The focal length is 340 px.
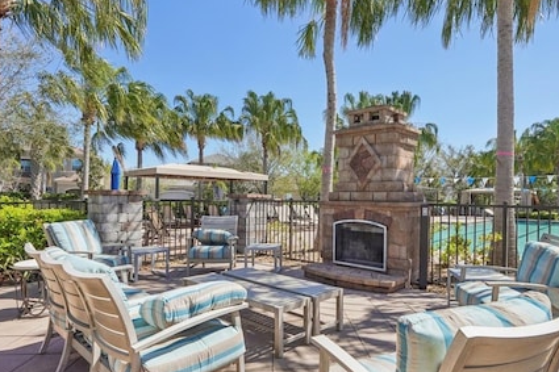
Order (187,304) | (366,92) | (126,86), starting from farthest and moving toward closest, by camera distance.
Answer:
(366,92) → (126,86) → (187,304)

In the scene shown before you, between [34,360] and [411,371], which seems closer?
[411,371]

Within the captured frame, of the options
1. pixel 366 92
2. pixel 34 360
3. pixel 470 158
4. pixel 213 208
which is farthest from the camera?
pixel 470 158

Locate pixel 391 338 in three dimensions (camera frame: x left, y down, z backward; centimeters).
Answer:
(-110, 150, -323)

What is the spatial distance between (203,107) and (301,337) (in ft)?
60.2

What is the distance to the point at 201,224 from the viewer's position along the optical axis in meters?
6.55

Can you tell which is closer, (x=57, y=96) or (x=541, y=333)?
(x=541, y=333)

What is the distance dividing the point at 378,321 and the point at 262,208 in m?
4.33

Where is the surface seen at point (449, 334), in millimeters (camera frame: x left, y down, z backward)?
(-577, 506, -1110)

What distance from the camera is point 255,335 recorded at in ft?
11.1

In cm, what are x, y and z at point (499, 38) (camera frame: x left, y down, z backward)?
(-351, -233, -543)

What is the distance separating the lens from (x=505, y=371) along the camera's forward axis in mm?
1108

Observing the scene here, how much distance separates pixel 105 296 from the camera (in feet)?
6.09

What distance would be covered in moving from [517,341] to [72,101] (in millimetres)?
14367

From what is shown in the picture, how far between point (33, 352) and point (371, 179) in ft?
15.4

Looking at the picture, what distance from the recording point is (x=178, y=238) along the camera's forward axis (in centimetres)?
968

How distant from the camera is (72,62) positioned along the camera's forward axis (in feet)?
26.9

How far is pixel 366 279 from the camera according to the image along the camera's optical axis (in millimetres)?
4927

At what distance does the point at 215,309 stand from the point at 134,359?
534 millimetres

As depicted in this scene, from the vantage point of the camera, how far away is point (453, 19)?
704 centimetres

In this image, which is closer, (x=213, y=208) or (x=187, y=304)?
(x=187, y=304)

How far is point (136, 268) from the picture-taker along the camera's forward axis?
5420 millimetres

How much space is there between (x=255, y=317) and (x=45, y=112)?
11.2 meters
